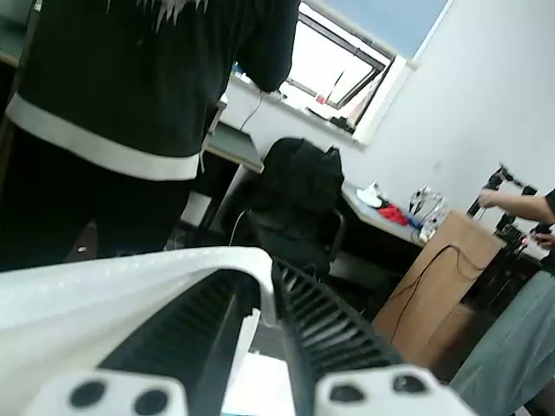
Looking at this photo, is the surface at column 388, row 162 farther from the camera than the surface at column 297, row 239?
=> Yes
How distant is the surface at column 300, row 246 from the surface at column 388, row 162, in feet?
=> 2.8
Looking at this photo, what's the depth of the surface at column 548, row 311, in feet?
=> 3.9
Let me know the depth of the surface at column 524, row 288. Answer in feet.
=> 4.2
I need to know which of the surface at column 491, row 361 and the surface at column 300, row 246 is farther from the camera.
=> surface at column 300, row 246
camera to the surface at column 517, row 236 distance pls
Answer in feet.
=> 5.1
